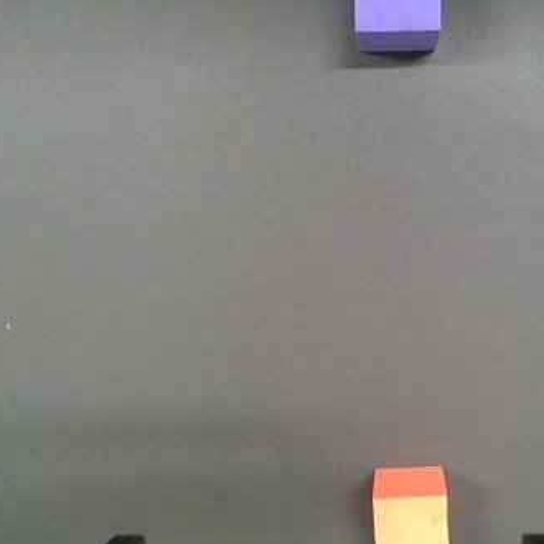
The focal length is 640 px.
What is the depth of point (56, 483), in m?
0.589
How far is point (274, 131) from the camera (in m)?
0.524
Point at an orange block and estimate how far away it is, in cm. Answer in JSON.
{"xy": [412, 539], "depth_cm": 52.6}
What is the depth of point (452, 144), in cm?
51.9
